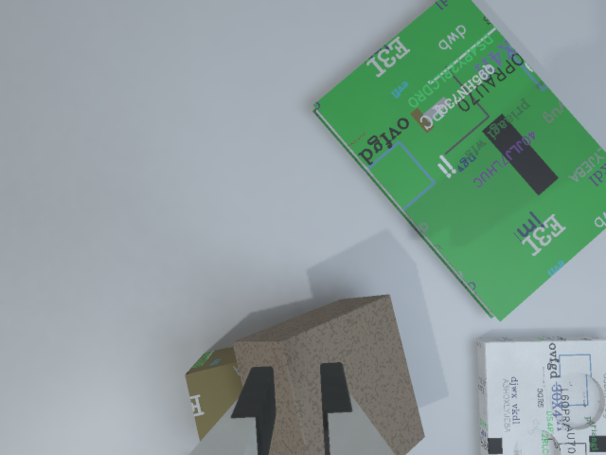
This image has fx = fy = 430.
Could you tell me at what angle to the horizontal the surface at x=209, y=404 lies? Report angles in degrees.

Roughly 0 deg.

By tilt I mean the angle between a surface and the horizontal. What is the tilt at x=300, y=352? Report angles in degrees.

Roughly 43 deg.

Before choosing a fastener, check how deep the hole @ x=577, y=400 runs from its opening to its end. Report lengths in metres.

Roughly 0.004 metres.

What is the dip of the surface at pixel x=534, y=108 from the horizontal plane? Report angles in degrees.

Roughly 0 deg.

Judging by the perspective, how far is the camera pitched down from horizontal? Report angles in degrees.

Roughly 87 deg.

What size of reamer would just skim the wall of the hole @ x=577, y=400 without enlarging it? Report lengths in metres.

Roughly 0.036 metres.

